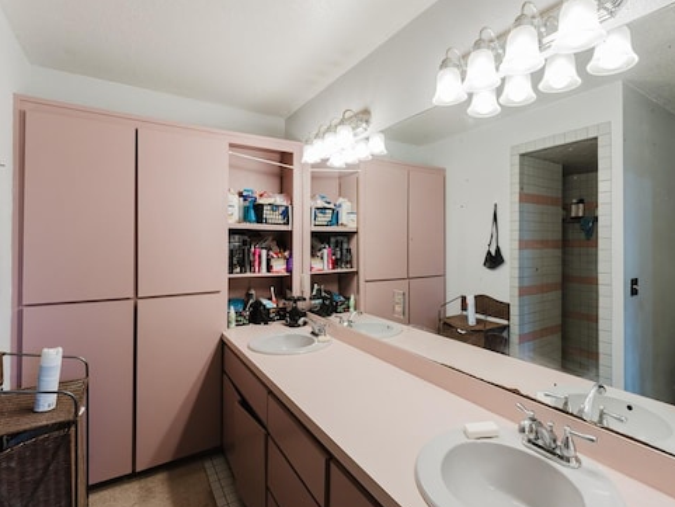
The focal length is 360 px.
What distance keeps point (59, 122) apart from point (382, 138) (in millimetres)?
1648

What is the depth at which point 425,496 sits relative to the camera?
31.5 inches

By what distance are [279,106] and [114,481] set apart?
2.58 meters

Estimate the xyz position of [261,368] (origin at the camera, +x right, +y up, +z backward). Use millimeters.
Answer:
(-324, -509, -1673)

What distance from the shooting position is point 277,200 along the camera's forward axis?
2467 millimetres

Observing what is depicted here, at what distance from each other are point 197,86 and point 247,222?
0.98 meters

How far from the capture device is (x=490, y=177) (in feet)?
4.34

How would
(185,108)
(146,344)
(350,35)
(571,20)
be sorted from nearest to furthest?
1. (571,20)
2. (350,35)
3. (146,344)
4. (185,108)

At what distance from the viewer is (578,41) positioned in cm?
93

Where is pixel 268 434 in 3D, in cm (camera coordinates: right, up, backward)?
(-27, -76, -158)

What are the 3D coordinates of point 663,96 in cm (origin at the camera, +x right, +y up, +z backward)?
(85, 41, -83)

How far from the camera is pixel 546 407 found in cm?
103

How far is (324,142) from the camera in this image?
2.27m

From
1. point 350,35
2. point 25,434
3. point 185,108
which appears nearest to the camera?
point 25,434

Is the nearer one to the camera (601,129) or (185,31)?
(601,129)

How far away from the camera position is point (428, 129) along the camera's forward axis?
163cm

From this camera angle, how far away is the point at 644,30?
851 millimetres

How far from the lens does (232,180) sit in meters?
2.66

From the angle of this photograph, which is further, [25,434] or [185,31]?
[185,31]

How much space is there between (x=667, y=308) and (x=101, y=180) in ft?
8.23

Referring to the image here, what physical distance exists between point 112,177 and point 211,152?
0.53 m

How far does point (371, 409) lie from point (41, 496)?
4.14 ft

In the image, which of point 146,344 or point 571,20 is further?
point 146,344
